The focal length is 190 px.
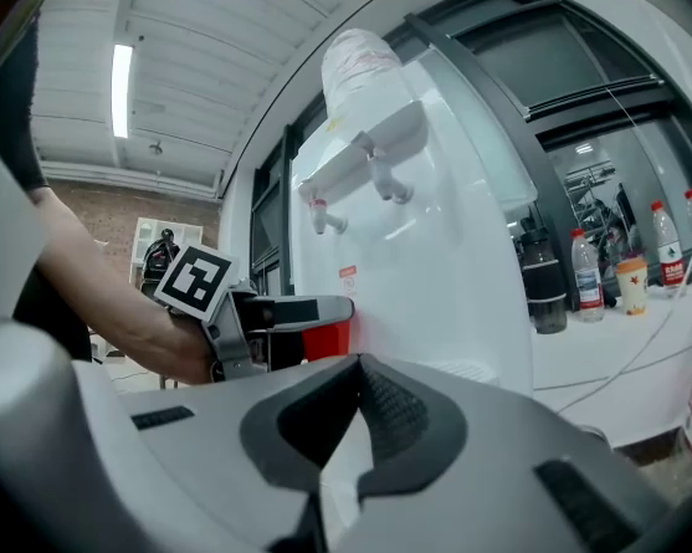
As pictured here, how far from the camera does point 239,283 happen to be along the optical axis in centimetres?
17.1

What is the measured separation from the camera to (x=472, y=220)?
0.13 m

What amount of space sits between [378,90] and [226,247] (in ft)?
8.78

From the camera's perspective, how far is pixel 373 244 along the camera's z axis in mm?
240

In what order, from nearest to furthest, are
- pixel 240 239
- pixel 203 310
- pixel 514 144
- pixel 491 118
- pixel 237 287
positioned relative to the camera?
1. pixel 203 310
2. pixel 237 287
3. pixel 514 144
4. pixel 491 118
5. pixel 240 239

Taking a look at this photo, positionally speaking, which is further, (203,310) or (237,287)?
(237,287)

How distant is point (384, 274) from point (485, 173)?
0.497 ft

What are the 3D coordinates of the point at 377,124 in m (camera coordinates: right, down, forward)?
(0.037, -0.192, 0.193)

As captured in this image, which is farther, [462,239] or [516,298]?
[462,239]

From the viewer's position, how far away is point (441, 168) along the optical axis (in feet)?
0.55

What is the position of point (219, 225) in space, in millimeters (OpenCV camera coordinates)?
(-2279, -869, 2962)

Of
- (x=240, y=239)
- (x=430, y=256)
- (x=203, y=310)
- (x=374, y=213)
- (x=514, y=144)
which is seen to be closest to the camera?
(x=203, y=310)

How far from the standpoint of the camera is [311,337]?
21.6cm

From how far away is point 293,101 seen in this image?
1.52 meters

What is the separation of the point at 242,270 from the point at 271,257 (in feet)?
2.35

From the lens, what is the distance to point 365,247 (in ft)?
0.81

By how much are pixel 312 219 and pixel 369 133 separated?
140 millimetres

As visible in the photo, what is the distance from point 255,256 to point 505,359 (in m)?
2.59

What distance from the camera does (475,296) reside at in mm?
151

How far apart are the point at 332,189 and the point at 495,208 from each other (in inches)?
9.92

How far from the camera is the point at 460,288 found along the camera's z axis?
16.2 centimetres

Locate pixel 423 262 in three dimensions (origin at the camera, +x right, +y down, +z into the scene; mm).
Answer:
(83, -14, 191)

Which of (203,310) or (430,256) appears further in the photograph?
(430,256)
